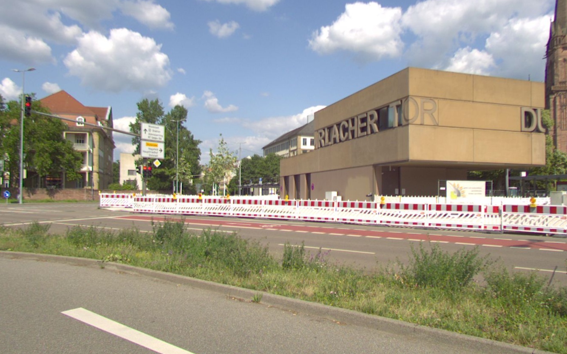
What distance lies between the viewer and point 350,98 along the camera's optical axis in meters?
27.7

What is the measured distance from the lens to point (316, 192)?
3315 cm

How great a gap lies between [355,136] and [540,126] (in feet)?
34.1

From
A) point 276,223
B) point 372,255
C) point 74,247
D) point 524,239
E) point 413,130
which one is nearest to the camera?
point 74,247

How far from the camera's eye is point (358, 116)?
87.9ft

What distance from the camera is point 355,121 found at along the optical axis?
27.0 m

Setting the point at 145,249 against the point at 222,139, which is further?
the point at 222,139

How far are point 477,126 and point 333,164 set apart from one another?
10.2 meters

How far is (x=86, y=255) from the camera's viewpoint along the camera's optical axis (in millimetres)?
8351

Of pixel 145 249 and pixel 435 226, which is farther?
pixel 435 226

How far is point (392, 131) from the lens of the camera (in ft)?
75.3

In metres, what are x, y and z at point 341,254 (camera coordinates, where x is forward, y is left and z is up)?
(10.44, -1.43, -1.85)

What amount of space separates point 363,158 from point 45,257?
20033 millimetres

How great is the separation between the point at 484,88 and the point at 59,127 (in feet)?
251

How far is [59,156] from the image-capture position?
7841cm

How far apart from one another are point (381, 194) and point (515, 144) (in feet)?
25.3

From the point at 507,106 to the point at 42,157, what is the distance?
7502cm

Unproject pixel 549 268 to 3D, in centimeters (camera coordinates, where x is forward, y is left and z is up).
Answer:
(845, -531, -177)

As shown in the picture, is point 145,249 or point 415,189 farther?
point 415,189

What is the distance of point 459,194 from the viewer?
2319cm

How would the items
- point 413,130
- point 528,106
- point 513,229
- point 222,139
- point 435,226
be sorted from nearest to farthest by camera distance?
point 513,229 → point 435,226 → point 413,130 → point 528,106 → point 222,139

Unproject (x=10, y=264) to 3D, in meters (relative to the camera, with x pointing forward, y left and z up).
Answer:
(8.17, 5.26, -1.65)

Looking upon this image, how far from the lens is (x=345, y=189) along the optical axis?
28.3 metres
